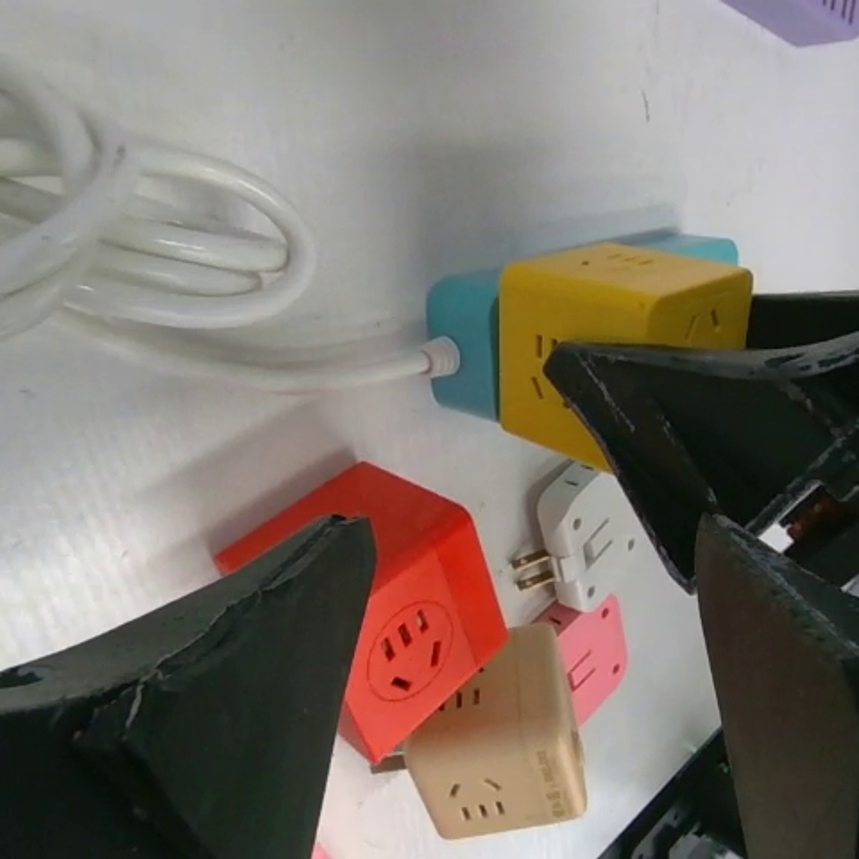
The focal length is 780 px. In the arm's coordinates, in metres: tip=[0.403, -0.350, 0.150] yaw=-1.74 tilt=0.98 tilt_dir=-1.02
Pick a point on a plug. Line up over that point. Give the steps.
Plug: at (494, 750)
Where the gripper would land: (211, 420)
Error right in the picture ≈ 0.057 m
Error up in the picture ≈ -0.117 m
Picture right, in the arm's axes = (cos(yaw), sin(yaw)) = (cos(-1.74), sin(-1.74)) = (-0.168, -0.986)
Picture up, in the arm's axes = (-sin(yaw), cos(yaw)) = (0.986, -0.168)
Move = error right × picture right + error up × picture up = 0.057 × (-0.168, -0.986) + (-0.117) × (0.986, -0.168) = (-0.125, -0.037) m
Goal = tip + move = (0.403, -0.350) + (-0.125, -0.037) = (0.278, -0.387) m
Length of the move = √((-0.125)² + (-0.037)²) = 0.130 m
Lined up before moving (within 0.02 m)? 0.130 ≥ 0.02, so no
